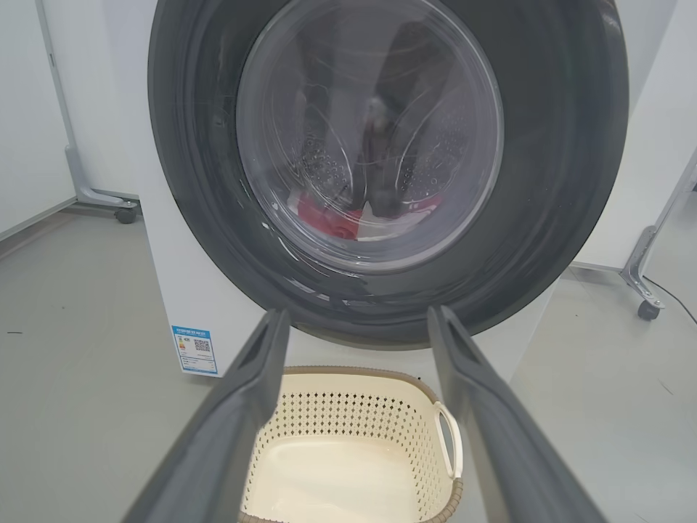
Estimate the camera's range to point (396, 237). 477 millimeters.
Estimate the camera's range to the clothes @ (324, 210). 495 millimeters.
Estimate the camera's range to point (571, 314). 943 millimeters.
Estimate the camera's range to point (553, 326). 891 millimeters.
